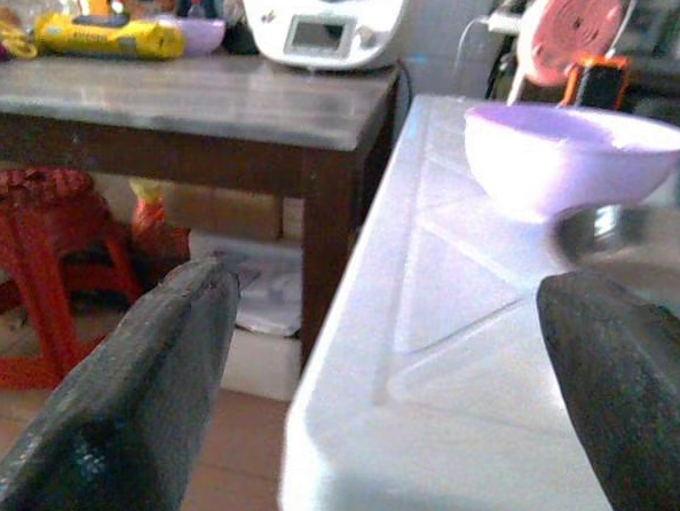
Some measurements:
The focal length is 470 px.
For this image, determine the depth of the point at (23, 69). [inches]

29.7

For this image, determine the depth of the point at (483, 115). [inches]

14.8

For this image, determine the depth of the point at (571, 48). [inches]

27.7

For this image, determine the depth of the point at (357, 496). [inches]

5.9

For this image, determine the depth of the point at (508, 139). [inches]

12.2

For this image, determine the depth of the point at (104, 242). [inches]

41.8

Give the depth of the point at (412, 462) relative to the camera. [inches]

5.9

